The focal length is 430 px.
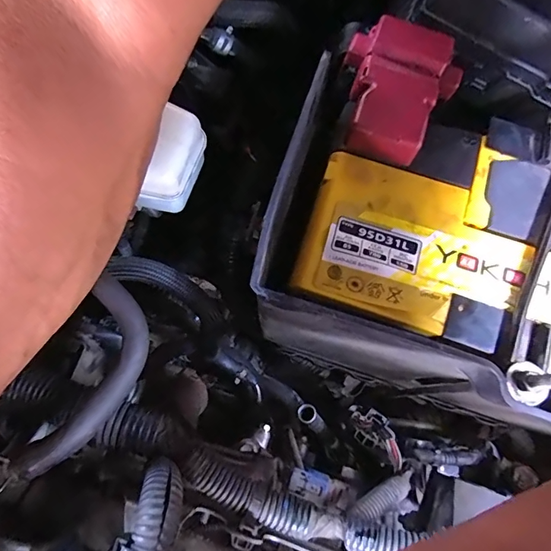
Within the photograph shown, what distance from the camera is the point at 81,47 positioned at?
0.512 ft

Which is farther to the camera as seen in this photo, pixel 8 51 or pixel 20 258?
pixel 20 258

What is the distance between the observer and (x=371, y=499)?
0.895ft

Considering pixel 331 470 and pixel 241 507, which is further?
pixel 331 470

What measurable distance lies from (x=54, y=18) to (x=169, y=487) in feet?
0.682

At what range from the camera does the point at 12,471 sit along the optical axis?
0.211 m

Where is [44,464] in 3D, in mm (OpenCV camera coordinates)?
(-116, 95, 208)

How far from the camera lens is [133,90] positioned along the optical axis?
0.573ft

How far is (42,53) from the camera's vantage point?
0.147 m

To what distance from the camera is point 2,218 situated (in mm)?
154

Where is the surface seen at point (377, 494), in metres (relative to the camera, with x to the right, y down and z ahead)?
(0.062, 0.137, 0.276)

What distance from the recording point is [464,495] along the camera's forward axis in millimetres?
273

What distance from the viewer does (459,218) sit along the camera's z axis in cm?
30.7

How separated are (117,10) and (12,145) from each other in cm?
6.3

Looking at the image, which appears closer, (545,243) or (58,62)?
(58,62)

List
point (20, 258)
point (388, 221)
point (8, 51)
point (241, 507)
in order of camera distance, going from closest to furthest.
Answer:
point (8, 51), point (20, 258), point (241, 507), point (388, 221)

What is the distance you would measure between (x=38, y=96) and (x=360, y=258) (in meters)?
0.206

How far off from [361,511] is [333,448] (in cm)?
16.6

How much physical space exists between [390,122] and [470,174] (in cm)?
7.9

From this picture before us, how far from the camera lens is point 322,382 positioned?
51.4 cm

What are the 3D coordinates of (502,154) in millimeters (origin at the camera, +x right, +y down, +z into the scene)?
(164, -88, 326)

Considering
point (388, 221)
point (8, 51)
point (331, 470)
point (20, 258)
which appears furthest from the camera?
point (331, 470)

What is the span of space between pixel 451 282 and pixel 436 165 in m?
0.087
